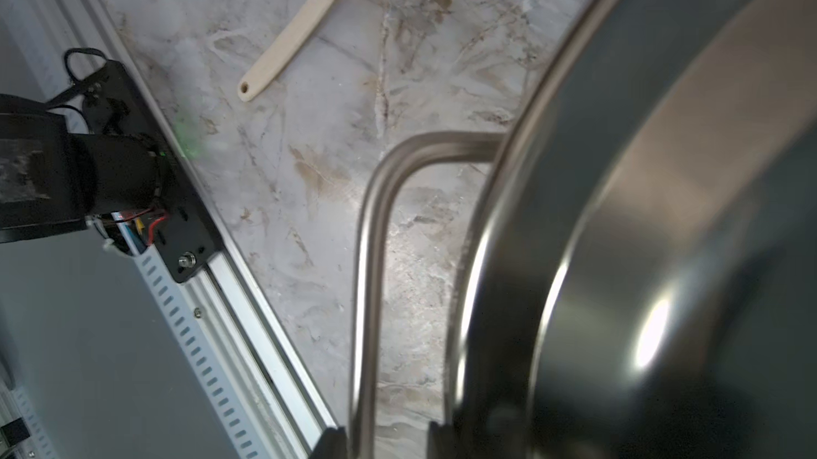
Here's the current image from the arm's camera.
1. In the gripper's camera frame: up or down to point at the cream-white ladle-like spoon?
up
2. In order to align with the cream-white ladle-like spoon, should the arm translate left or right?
left
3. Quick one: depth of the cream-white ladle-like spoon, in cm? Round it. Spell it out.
twenty-eight centimetres
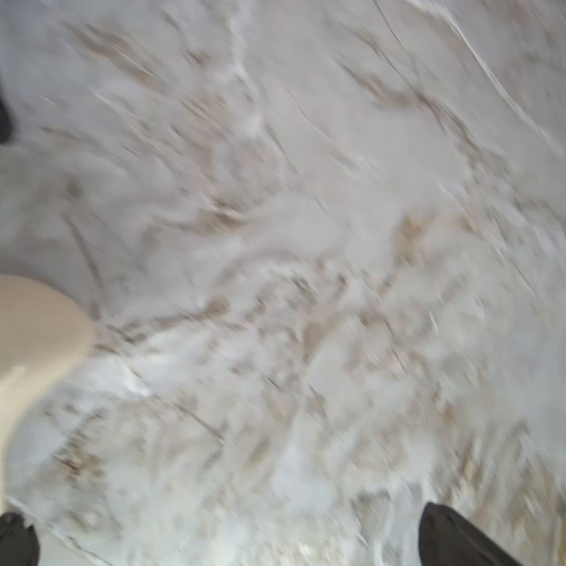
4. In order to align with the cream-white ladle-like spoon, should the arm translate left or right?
left
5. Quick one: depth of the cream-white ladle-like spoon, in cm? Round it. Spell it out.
twenty centimetres
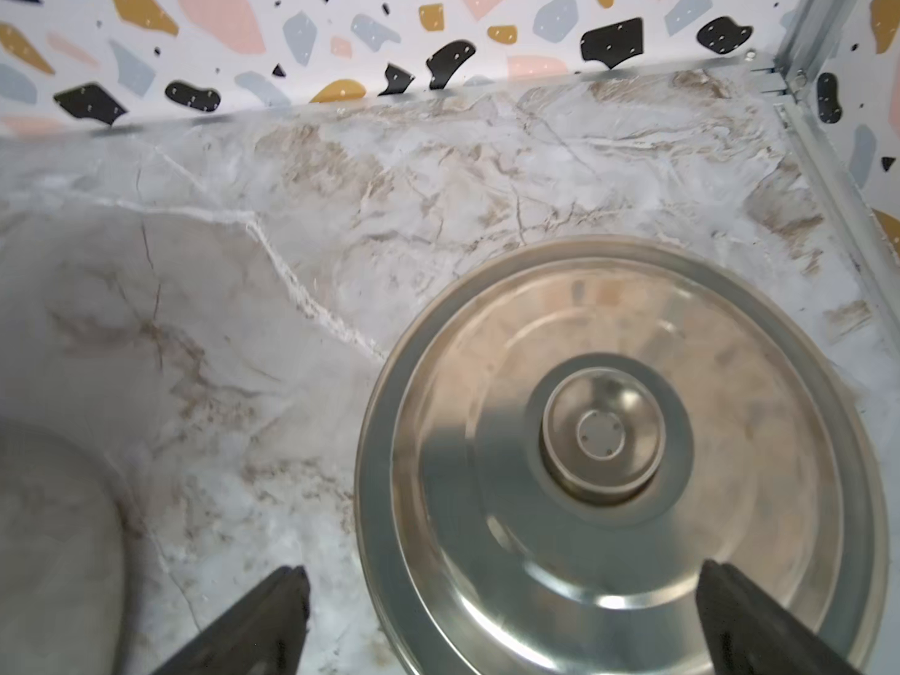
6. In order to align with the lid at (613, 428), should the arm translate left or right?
right
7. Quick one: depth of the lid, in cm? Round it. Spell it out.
twenty-one centimetres
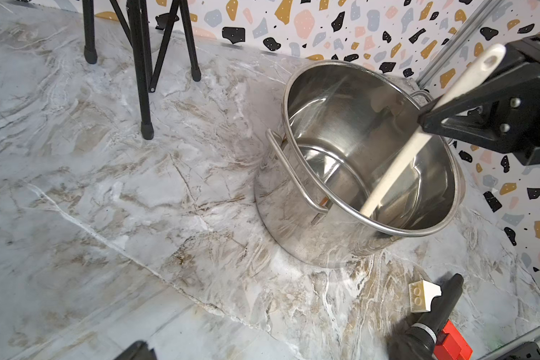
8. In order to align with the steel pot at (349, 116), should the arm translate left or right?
right
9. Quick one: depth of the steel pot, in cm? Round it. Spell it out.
forty-four centimetres
